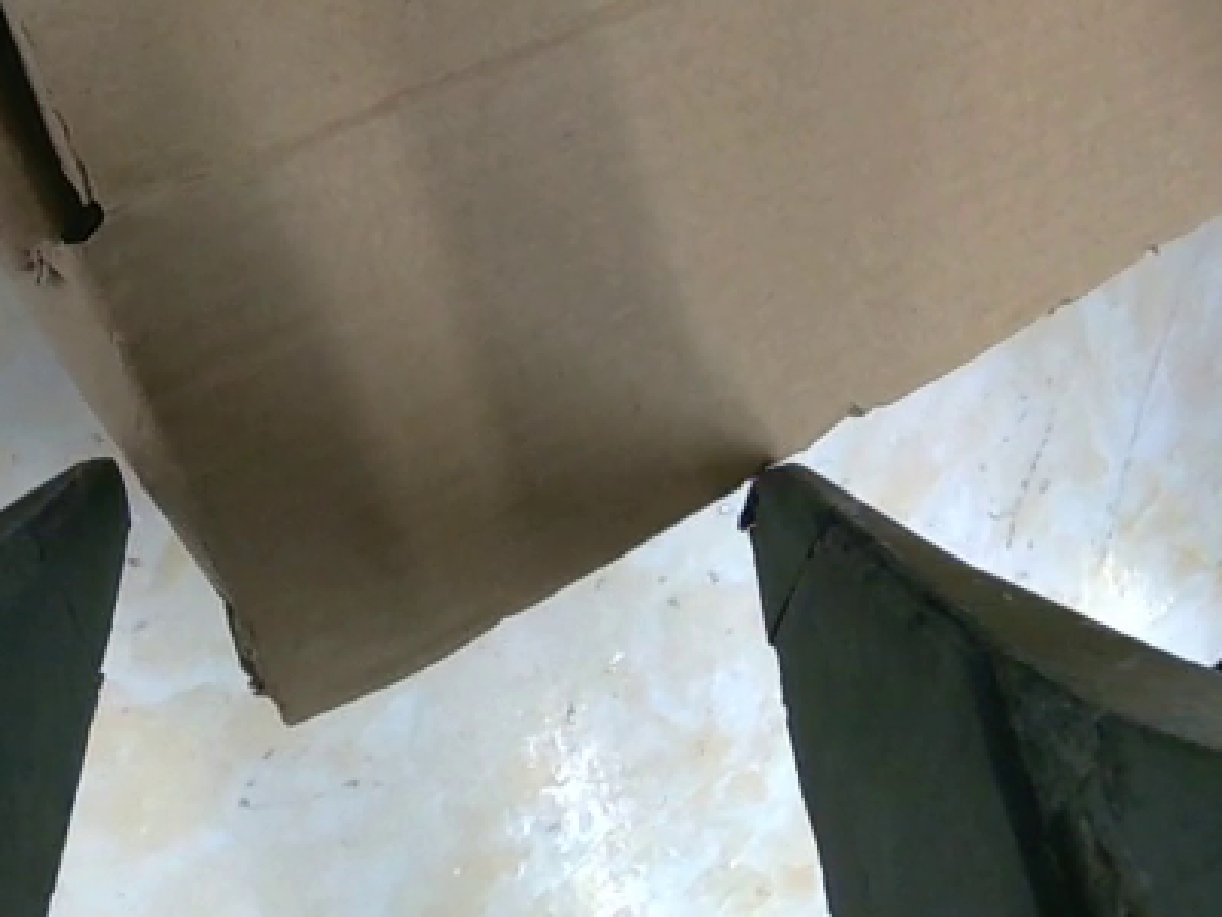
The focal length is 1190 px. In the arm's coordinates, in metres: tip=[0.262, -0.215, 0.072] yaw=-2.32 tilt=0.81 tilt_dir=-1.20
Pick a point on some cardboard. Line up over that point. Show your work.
Cardboard: at (583, 47)
Spot straight below the gripper: (452, 499)
Error right in the picture ≈ 0.008 m
Error up in the picture ≈ 0.054 m
Picture right, in the arm's axes = (cos(yaw), sin(yaw)) = (cos(-2.32), sin(-2.32)) = (-0.681, -0.732)
Picture up, in the arm's axes = (-sin(yaw), cos(yaw)) = (0.732, -0.681)
Move = error right × picture right + error up × picture up = 0.008 × (-0.681, -0.732) + 0.054 × (0.732, -0.681) = (0.034, -0.043) m
New position = tip + move = (0.262, -0.215) + (0.034, -0.043) = (0.296, -0.258) m
Length of the move = √(0.034² + (-0.043)²) = 0.055 m
Lined up before the move (within 0.02 m)? 0.055 ≥ 0.02, so no
